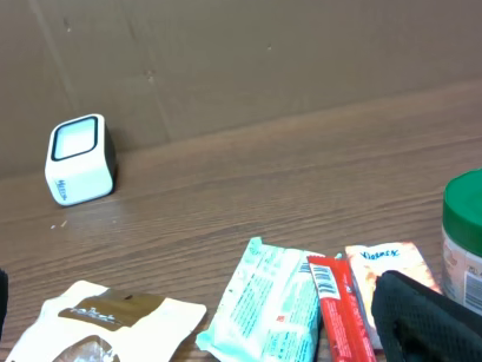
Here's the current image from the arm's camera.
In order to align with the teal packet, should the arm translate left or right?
right

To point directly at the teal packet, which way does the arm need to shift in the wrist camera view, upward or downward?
down

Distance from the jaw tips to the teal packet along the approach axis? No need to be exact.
about 5 inches

